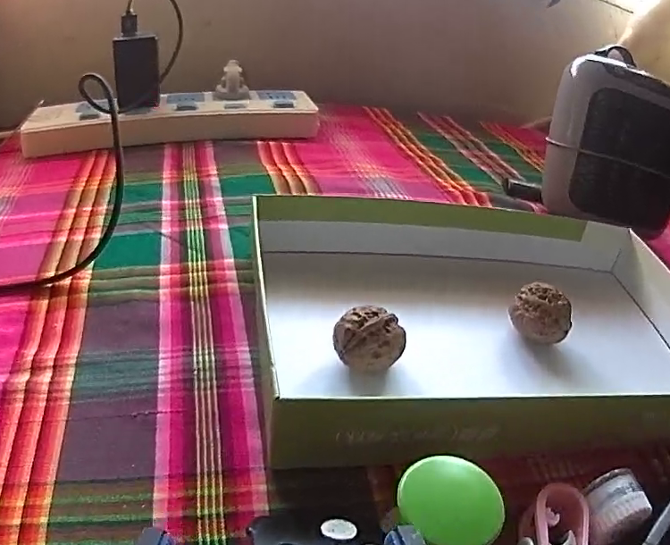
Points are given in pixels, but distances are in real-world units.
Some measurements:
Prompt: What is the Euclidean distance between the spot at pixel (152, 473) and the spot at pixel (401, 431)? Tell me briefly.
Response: About 0.088 m.

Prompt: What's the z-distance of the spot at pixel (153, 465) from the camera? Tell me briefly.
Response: 0.177 m from the camera.

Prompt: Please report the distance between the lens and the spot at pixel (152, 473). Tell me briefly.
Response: Roughly 0.174 m from the viewpoint.

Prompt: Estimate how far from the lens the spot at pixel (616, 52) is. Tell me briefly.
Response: 0.390 m from the camera.

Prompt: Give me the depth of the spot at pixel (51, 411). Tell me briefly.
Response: Maybe 0.190 m.

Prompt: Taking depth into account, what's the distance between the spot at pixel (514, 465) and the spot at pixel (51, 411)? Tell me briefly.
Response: It comes to 0.184 m.

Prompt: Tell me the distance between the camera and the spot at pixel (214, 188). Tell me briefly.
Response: I'd estimate 0.367 m.

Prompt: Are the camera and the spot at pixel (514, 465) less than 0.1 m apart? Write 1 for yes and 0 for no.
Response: 0

